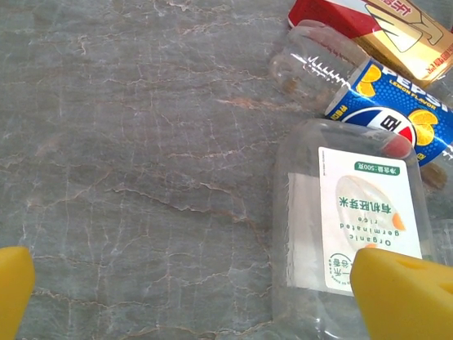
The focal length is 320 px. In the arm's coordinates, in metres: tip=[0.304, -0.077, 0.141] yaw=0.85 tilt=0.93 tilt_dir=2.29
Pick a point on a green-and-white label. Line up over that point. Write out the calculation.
Green-and-white label: at (366, 204)
Spot straight below the gripper: (161, 288)
Gap right in the picture ≈ 0.121 m
Gap up in the picture ≈ 0.044 m
Picture right, in the arm's axes = (cos(yaw), sin(yaw)) = (cos(0.85), sin(0.85)) = (0.660, 0.751)
Picture up, in the arm's axes = (-sin(yaw), cos(yaw)) = (-0.751, 0.660)
Move = gap right × picture right + gap up × picture up = 0.121 × (0.660, 0.751) + 0.044 × (-0.751, 0.660) = (0.047, 0.120) m
Goal = tip + move = (0.304, -0.077) + (0.047, 0.120) = (0.351, 0.043) m
Distance to move = √(0.047² + 0.120²) = 0.129 m
Lined up already (within 0.02 m)? 0.129 ≥ 0.02, so no
